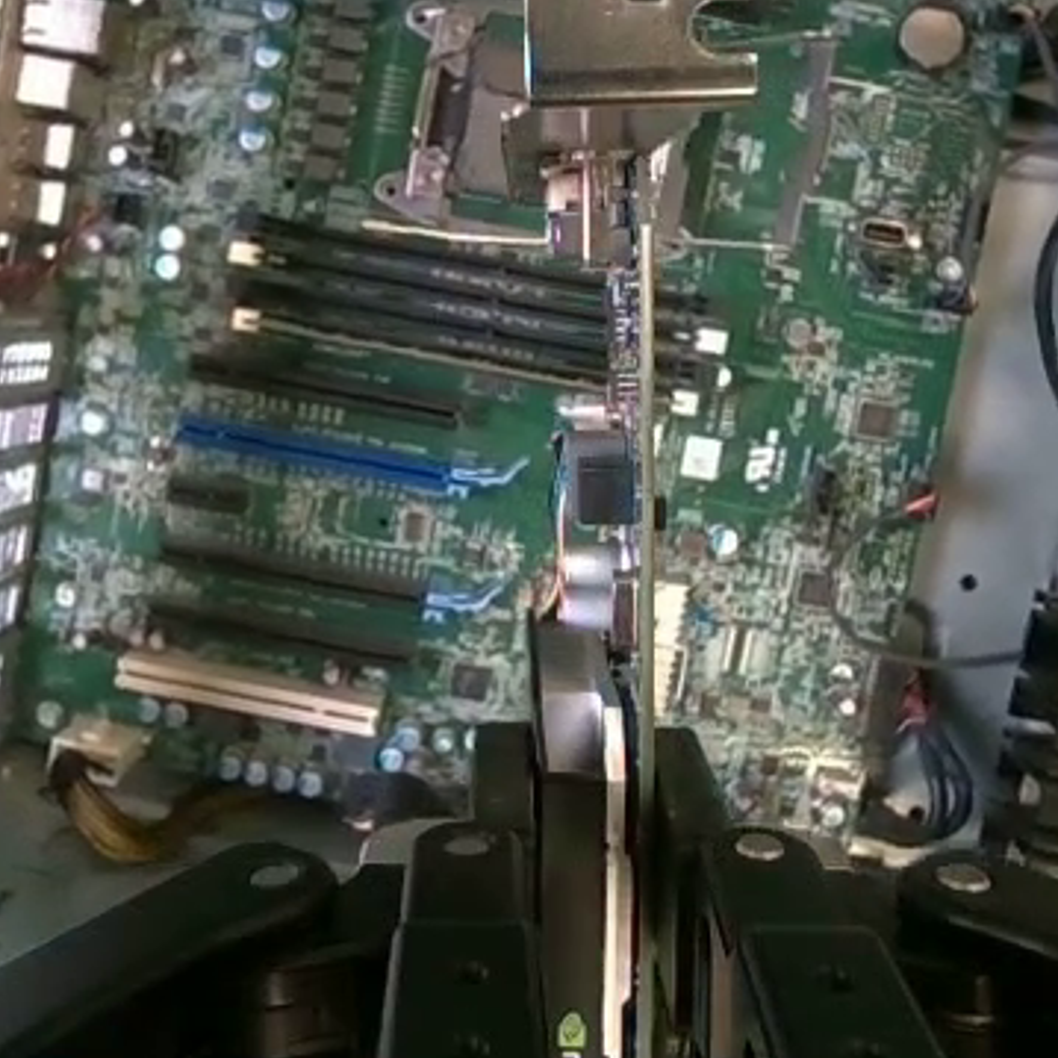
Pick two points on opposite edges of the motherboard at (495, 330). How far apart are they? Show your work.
Physical size: about 28.9 cm
Endpoints: (61, 248), (941, 416)
Apparent size = sqrt((941 - 61)^2 + (416 - 248)^2) = 896 px
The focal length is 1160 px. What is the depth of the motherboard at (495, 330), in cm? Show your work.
Depth = focal length * physical size / apparent size = 1160 * 28.9 / 896 = 37.4 cm
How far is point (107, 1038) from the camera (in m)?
0.082
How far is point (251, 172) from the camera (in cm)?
37.4
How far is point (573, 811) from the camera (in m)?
0.130
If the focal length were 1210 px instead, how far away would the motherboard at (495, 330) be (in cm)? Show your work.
Depth = focal length * physical size / apparent size = 1210 * 28.9 / 896 = 39.0 cm
